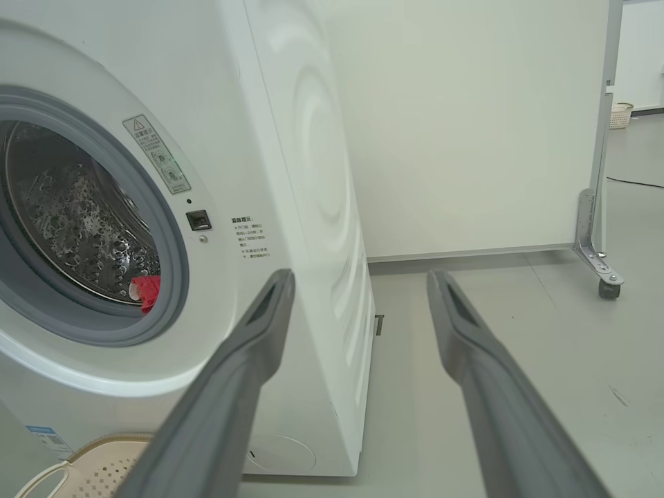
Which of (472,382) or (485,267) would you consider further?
(485,267)

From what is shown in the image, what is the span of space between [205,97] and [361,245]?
0.471 m

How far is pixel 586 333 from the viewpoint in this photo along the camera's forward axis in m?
0.650

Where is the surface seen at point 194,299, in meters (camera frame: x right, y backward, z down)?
(-0.152, -0.383, 0.055)

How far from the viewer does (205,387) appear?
0.066 metres

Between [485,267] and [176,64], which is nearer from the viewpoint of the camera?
[176,64]

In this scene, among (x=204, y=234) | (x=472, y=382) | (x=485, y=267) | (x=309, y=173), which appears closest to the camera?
(x=472, y=382)

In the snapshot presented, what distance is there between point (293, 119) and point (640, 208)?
4.066ft

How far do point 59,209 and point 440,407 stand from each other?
0.666m

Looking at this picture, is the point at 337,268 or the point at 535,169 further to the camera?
the point at 535,169

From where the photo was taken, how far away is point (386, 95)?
0.730 metres

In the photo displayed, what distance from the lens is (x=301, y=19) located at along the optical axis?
1.334 ft

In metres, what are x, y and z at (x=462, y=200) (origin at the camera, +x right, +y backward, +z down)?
(0.323, -0.821, -0.121)

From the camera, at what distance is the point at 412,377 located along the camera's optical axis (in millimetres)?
647

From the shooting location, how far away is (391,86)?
72.0 cm

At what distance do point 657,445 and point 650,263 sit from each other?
1.769 ft

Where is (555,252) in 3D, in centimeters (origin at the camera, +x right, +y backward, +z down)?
(63.1, -91.8, 1.1)

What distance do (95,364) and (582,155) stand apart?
98.0 centimetres

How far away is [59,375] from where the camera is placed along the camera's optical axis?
464 mm

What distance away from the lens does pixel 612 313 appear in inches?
26.79

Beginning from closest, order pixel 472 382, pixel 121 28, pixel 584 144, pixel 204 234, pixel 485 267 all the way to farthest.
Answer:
pixel 472 382, pixel 121 28, pixel 204 234, pixel 584 144, pixel 485 267

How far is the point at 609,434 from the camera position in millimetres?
472

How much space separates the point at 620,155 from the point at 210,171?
194.4 centimetres
